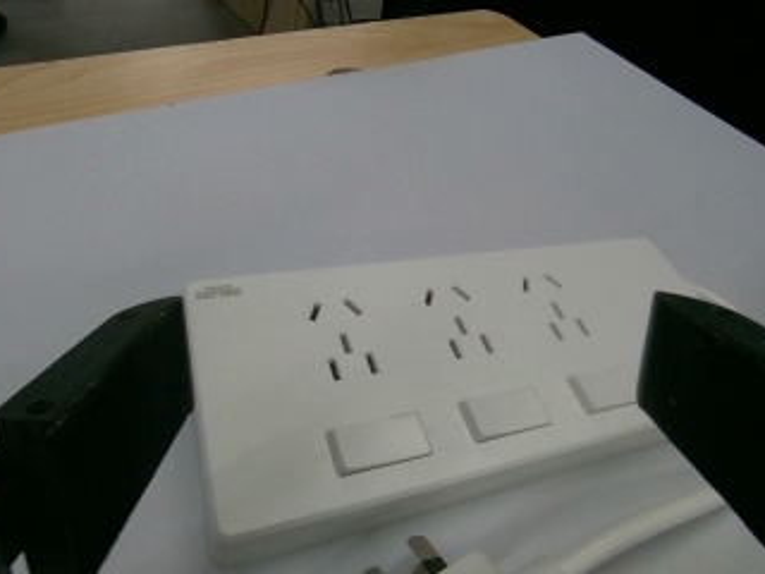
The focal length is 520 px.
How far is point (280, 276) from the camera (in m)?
0.18
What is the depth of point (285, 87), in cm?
31.2
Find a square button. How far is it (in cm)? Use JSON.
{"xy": [508, 412], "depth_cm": 16.6}
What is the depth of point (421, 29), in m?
0.45
